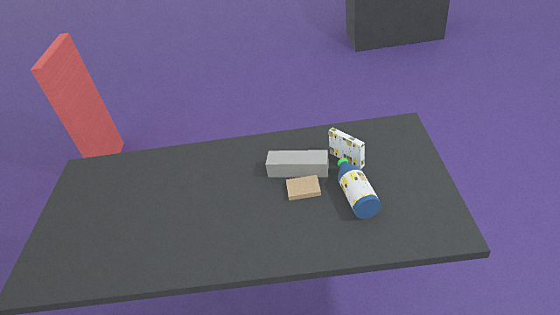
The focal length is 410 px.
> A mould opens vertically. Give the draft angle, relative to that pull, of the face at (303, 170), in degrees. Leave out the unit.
0
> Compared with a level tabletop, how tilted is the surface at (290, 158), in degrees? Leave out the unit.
0
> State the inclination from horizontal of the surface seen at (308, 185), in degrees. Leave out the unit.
0
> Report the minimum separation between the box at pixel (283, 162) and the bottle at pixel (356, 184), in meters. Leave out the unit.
0.03
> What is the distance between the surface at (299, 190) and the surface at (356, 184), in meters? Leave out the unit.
0.16
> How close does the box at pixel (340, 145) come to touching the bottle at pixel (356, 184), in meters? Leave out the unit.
0.02
